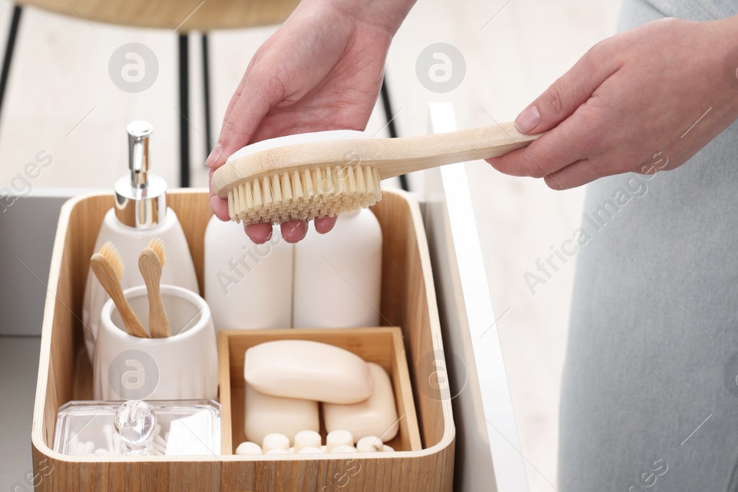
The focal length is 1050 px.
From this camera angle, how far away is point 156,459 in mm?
512

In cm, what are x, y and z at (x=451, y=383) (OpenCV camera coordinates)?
(5, 8, 65)

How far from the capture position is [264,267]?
68cm

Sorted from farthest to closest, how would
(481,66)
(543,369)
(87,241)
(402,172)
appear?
(481,66), (543,369), (87,241), (402,172)

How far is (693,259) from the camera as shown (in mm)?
729

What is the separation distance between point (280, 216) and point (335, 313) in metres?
0.14

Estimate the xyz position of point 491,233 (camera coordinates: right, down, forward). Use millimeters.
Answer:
(200, -20, 1739)

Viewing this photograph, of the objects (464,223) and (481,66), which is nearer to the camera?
(464,223)

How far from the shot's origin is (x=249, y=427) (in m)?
0.64

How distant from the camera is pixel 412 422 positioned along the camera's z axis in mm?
615

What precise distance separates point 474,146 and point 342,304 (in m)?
0.17

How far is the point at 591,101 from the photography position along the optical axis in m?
0.59

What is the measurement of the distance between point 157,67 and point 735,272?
1537mm

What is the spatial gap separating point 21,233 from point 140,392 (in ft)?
0.63

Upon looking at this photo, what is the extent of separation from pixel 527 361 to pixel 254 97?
94 centimetres

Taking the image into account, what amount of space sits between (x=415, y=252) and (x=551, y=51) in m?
1.64

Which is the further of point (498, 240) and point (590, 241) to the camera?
point (498, 240)

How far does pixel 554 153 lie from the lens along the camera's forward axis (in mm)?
593

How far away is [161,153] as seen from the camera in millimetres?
1813

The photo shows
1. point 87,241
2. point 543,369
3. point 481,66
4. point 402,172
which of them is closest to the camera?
point 402,172

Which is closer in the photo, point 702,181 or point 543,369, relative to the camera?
point 702,181

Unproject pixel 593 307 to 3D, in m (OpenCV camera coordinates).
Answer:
(0.17, 0.05, 0.80)

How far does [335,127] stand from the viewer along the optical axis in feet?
2.33
